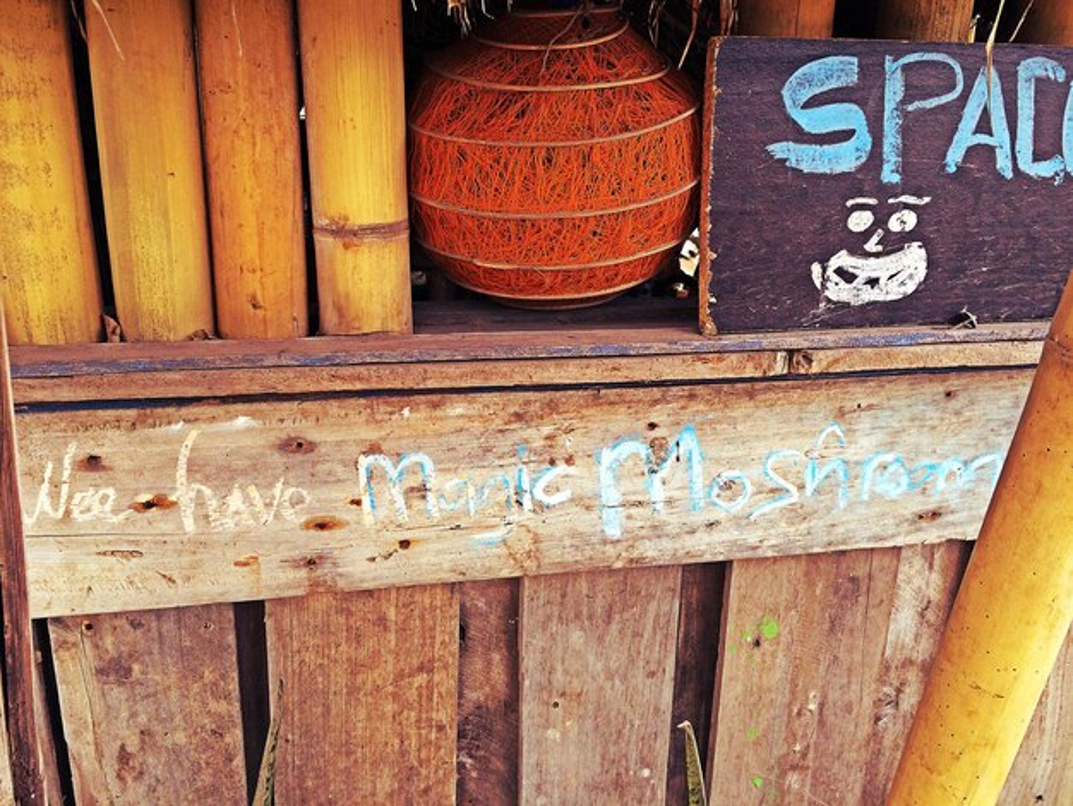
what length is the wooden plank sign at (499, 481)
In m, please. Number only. 1.03
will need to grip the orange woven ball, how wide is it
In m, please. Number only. 0.30
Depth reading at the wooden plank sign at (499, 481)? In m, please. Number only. 1.78
